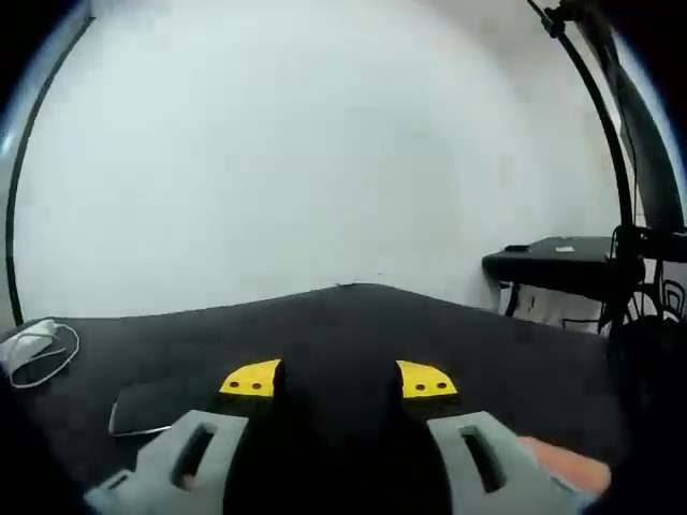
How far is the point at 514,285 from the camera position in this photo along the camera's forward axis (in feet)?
2.235

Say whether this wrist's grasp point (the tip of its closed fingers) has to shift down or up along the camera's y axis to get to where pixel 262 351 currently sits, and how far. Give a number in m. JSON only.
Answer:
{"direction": "down", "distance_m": 0.024}

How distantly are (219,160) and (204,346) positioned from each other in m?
0.430

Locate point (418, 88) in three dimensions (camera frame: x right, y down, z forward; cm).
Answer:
(27.2, -60.8, 62.0)

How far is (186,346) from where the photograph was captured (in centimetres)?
17.2

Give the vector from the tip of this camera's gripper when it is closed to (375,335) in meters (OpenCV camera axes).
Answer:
(0.017, 0.013, 0.060)

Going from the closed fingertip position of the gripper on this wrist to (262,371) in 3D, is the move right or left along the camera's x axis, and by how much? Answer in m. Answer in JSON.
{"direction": "left", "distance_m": 0.039}

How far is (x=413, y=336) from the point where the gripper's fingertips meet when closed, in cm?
6.8

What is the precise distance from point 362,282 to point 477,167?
0.654m

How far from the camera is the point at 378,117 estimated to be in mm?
571

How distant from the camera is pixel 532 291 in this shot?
0.678 meters

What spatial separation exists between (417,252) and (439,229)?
0.120m

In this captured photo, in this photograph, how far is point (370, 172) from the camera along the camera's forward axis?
57.2 cm

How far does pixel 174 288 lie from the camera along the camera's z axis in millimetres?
414

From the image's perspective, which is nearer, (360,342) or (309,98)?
(360,342)

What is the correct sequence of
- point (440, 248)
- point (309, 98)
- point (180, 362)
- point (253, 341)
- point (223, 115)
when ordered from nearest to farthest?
point (180, 362)
point (253, 341)
point (223, 115)
point (309, 98)
point (440, 248)

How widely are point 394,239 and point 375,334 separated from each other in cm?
45.0

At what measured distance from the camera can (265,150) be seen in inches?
18.62

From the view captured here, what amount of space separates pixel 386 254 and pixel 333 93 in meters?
0.483

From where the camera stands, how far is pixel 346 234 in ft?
1.834

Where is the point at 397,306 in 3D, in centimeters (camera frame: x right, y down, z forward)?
(6.6, 6.0, 26.4)

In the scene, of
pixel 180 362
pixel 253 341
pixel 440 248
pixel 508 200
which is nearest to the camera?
pixel 180 362

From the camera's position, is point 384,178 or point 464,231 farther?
point 464,231

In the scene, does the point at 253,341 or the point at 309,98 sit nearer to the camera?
the point at 253,341

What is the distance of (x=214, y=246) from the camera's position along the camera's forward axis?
44.8 centimetres

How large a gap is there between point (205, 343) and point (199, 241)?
0.336 metres

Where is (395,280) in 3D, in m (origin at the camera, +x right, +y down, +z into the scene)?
(0.148, 0.066, 0.620)
